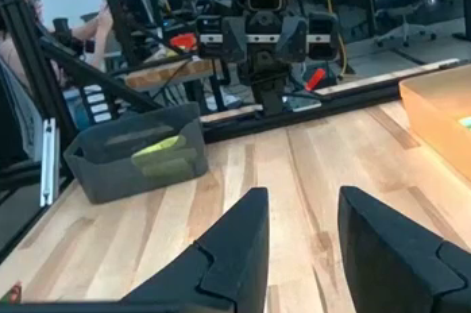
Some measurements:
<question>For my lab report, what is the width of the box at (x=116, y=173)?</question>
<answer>Approximately 18.2cm.</answer>
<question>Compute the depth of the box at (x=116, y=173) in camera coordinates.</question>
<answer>Approximately 60.9cm.</answer>
